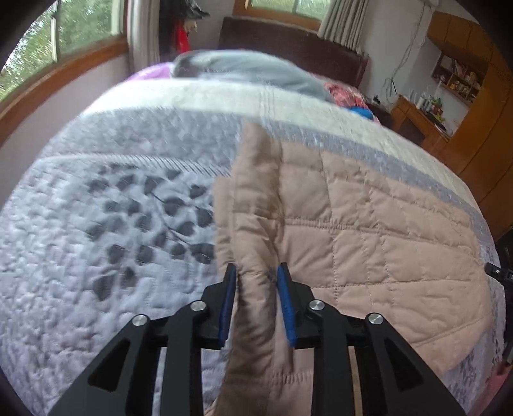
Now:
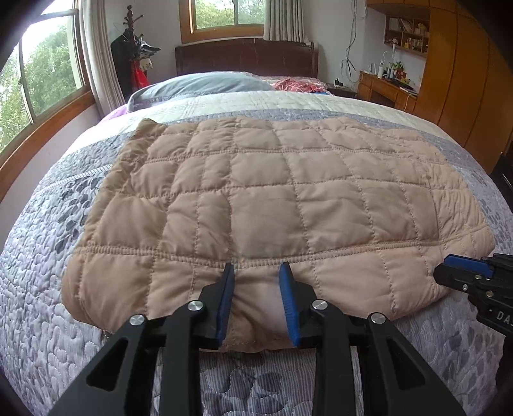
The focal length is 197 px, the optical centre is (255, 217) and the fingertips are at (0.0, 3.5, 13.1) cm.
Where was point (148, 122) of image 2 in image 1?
[262, 132]
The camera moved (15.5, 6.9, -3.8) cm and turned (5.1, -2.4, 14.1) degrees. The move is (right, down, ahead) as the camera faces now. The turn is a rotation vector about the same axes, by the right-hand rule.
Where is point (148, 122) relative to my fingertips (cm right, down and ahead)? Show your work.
Same point in image 1: (262, 132)
Lens distortion: too large to triangulate
Depth ≈ 23.4 cm
Right of the camera ≈ -15.8 cm
Down from the camera ≈ -14.1 cm
Offset = (right, down, depth) - fingertips = (-15.8, -14.1, 23.4) - (0.0, 3.5, 13.1) = (-15.8, -17.6, 10.3) cm
Would the fingertips close on that exact spot? no
